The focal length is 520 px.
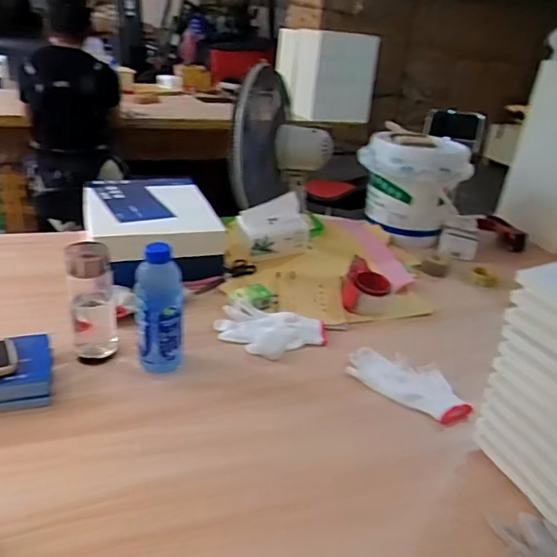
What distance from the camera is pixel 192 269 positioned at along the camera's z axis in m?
1.074

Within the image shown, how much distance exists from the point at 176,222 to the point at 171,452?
57.5 cm

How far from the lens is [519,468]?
65.5 centimetres

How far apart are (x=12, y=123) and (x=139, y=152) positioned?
0.550m

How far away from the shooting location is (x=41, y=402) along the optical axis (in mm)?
716

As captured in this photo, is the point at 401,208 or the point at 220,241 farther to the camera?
the point at 401,208

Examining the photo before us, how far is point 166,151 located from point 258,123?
112.9cm

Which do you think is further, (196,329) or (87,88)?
(87,88)

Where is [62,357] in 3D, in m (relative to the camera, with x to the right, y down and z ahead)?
(-0.342, 0.126, 0.820)

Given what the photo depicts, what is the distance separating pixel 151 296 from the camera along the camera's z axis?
761mm

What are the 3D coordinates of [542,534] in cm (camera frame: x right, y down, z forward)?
(30.6, 29.7, 60.1)

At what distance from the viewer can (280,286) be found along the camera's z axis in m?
1.089

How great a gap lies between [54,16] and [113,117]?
436mm

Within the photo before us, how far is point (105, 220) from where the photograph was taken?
1079 mm

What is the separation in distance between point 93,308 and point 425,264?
2.682ft

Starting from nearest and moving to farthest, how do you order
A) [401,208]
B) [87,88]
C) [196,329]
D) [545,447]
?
[545,447] → [196,329] → [401,208] → [87,88]

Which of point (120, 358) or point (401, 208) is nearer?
point (120, 358)

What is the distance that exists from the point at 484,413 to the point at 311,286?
1.535 feet

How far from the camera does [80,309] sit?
78.5 centimetres

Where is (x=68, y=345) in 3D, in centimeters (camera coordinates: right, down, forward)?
(-34.0, 10.9, 83.6)

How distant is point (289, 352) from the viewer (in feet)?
2.893

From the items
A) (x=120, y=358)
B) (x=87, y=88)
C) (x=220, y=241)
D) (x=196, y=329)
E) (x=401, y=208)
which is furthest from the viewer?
(x=87, y=88)

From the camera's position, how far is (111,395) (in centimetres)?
75.9
